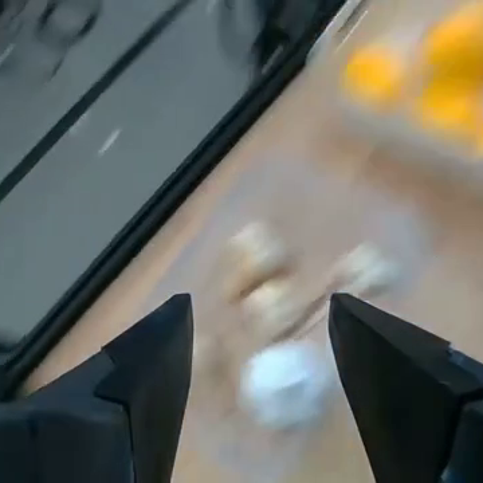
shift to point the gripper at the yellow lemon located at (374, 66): 11.4cm right, 7.3cm up
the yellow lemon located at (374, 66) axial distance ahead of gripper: 28.7cm
